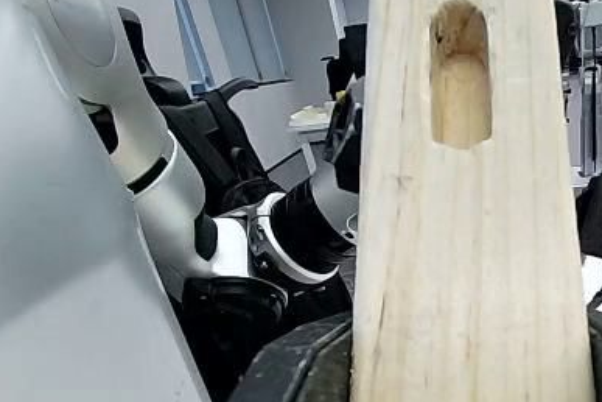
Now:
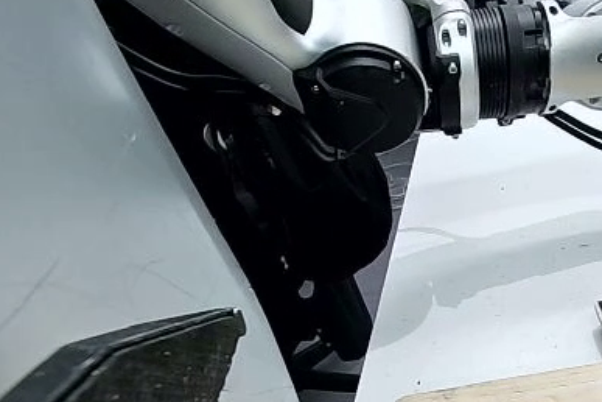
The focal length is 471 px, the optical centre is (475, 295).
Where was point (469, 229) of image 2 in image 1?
hidden
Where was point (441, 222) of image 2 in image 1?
hidden
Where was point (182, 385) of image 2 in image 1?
on the gripper
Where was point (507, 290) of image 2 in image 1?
out of view
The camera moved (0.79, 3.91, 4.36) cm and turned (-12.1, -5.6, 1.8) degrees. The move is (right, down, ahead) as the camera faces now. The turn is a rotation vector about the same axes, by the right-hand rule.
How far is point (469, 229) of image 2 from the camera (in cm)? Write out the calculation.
Same point in image 1: hidden, so can't triangulate
Estimated depth ≈ 38.3 cm
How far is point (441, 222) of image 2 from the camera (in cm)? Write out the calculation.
Same point in image 1: hidden, so can't triangulate
Estimated depth ≈ 40.4 cm
